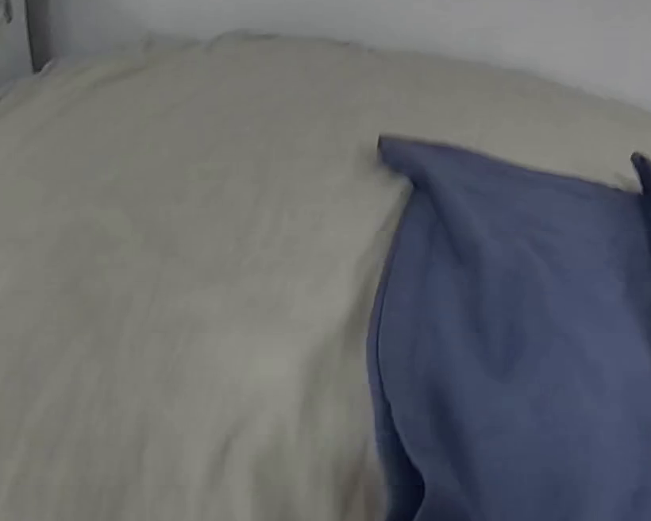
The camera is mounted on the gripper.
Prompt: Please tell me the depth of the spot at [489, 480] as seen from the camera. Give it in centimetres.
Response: ~14.1 cm.

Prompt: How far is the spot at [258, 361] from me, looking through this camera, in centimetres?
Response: ~20.5 cm.

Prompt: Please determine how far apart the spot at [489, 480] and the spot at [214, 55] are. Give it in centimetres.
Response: ~86.0 cm.

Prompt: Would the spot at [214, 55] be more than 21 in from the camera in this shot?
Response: Yep.

